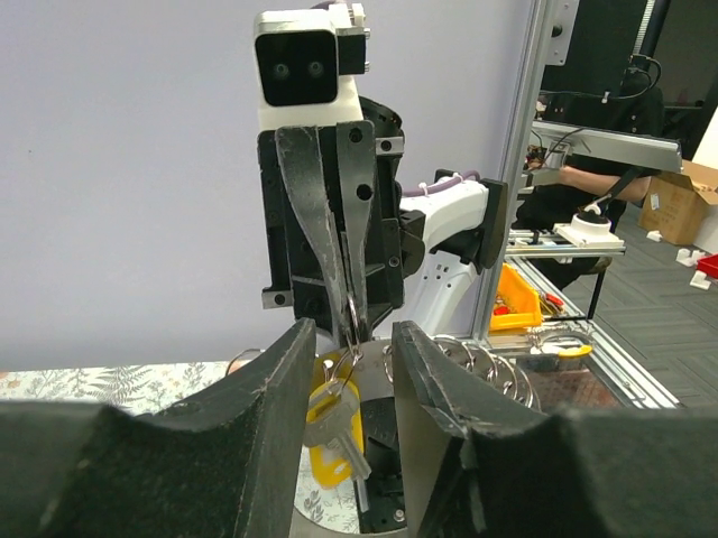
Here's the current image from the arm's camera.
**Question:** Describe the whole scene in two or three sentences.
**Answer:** Two black gripper fingers reach up from the bottom of the view, and facing them is a white and black robot arm whose narrow metal jaws point down at a ring with a key and a yellow tag. Behind them are a plain pale grey panel and a surface with a floral pattern. On the right, beyond a metal frame, a person in dark clothing is partly visible, along with a yellow bin and a cardboard box on a grey floor.

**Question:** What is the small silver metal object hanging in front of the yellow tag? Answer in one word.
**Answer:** Key

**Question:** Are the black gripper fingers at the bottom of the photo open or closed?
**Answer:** The black gripper fingers are open, with a gap between their tips.

